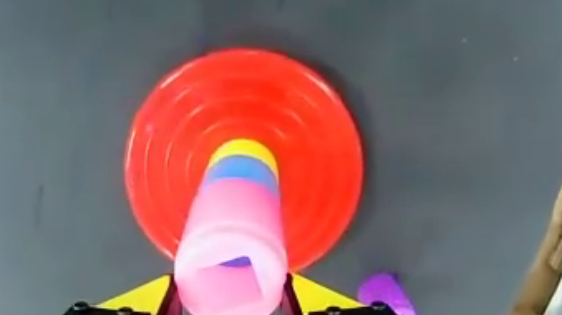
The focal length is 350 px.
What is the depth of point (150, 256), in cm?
26.7
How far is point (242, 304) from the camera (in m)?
0.107
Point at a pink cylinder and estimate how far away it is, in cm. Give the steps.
Pixel: (231, 262)
Opposite edges: (176, 252), (285, 252)
Size in the image = 285 − 176 = 109 px
Real size ≈ 3.5 cm
Depth = focal length × real size / size in the image = 350 × 3.5 / 109 = 11.2 cm
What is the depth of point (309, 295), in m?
0.098
